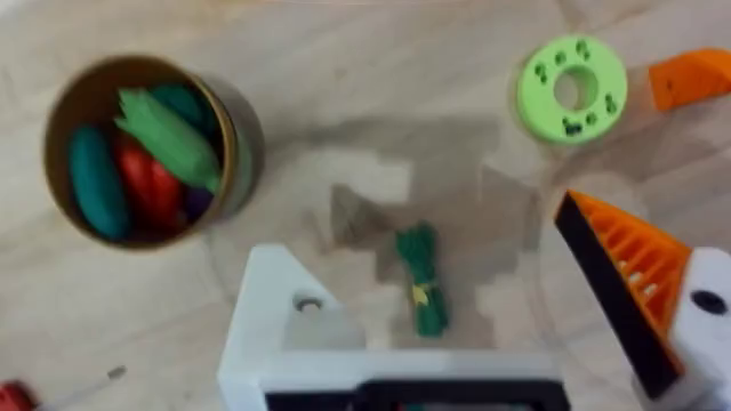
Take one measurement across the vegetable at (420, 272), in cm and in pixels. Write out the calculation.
Real size ≈ 10.1 cm
Edges: (413, 226), (431, 337)
Size in the image = √((431 - 413)² + (337 - 226)²) = 112 px
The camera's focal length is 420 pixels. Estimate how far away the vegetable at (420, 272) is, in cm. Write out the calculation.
Distance = focal length · real size / size in the image = 420 · 10.1 / 112 = 37.9 cm
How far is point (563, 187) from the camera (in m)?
0.390
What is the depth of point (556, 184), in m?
0.390
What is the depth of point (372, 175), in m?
0.399
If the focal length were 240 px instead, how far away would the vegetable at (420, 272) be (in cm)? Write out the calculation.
Distance = focal length · real size / size in the image = 240 · 10.1 / 112 = 21.6 cm
